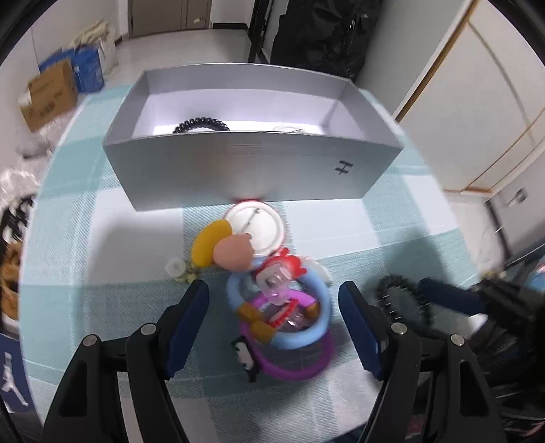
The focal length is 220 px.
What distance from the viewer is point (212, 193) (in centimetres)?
13.5

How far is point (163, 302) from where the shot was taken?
109 millimetres

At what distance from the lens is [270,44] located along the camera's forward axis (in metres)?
0.98

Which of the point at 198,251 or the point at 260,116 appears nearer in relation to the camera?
the point at 198,251

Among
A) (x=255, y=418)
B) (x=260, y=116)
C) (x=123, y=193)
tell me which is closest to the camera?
(x=255, y=418)

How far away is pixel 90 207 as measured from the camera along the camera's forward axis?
124 mm

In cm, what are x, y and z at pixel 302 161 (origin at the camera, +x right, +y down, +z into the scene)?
(1.7, -3.5, 12.4)

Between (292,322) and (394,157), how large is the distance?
125mm

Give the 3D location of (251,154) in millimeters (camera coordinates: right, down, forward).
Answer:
(-11, -35, 111)

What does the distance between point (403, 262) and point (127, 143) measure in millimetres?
203

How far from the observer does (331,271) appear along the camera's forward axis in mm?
140

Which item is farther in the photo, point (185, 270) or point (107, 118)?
point (107, 118)

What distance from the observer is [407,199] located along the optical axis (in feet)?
0.63

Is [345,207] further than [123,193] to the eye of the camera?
Yes

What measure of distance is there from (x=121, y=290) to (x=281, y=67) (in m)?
0.20

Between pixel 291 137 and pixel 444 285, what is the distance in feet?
0.46

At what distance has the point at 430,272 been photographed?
0.514 ft

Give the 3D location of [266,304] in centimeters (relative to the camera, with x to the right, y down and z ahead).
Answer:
(-0.3, 4.3, 11.0)

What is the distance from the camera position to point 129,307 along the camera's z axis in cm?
10.2

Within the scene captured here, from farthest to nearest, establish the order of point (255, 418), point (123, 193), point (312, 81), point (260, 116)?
point (260, 116) → point (312, 81) → point (123, 193) → point (255, 418)

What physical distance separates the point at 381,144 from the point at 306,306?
10.6 cm

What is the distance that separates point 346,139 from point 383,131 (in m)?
0.06

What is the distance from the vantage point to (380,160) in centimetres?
13.4
